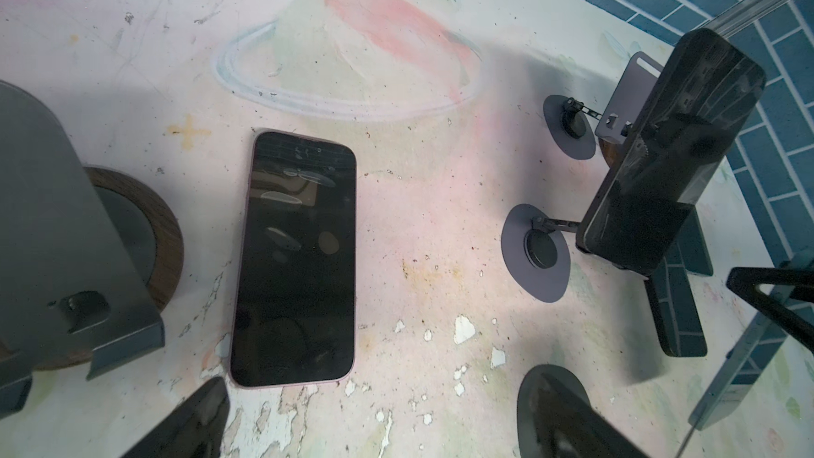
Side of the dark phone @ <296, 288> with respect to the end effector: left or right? Left
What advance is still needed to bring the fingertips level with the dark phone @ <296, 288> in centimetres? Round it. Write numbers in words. Nine centimetres
